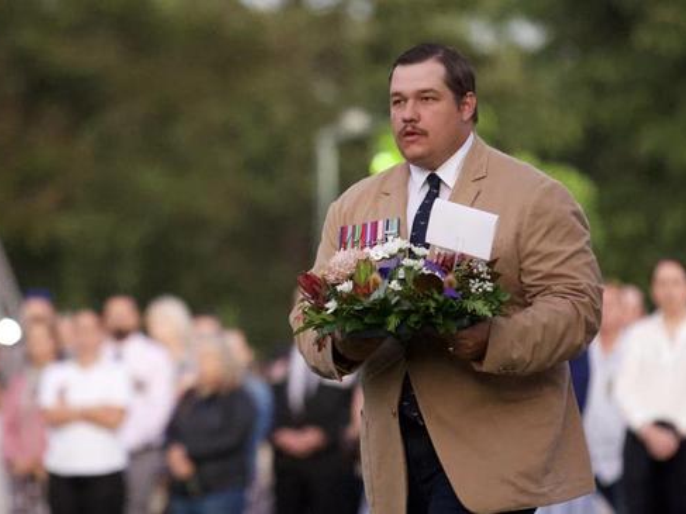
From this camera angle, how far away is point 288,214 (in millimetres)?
57400

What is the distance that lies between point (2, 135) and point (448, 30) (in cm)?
1295

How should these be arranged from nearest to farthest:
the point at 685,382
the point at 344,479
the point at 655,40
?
the point at 685,382 < the point at 344,479 < the point at 655,40

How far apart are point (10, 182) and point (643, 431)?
122 ft

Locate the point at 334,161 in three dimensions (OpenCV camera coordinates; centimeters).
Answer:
(-22, -249, 5520)

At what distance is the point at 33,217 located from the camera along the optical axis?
48.4 meters

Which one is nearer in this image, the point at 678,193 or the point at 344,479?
the point at 344,479

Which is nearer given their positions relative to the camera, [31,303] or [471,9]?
[31,303]

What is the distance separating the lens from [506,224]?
6326mm

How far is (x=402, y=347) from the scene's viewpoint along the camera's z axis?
6.44 metres

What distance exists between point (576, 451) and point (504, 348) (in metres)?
0.58

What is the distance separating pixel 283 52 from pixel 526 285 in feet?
160

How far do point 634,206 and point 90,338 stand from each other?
2918cm

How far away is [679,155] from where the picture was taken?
134ft

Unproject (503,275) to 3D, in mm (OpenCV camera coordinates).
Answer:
(479, 55, 6318)

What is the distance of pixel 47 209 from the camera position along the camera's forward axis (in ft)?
160

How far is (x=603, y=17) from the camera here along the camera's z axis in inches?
1731

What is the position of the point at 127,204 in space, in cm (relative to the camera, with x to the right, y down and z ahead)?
(-528, -128, 5201)

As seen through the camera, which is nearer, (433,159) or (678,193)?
(433,159)

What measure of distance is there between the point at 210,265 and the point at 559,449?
4910cm

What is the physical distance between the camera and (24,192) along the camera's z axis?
4935 centimetres

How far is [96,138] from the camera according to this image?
170 feet

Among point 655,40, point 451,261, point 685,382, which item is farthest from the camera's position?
point 655,40
